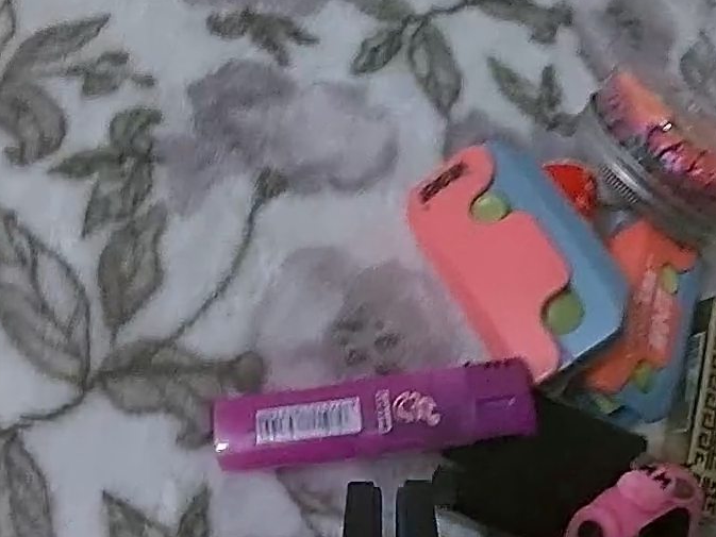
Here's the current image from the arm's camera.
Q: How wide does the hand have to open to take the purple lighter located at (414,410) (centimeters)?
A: around 1.9cm
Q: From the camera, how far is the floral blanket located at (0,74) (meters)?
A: around 0.168m
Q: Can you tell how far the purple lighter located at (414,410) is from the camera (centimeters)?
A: around 15.5cm
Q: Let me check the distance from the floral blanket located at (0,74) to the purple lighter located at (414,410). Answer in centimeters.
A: around 16.2cm
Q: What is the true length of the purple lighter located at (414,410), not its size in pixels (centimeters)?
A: around 7.8cm
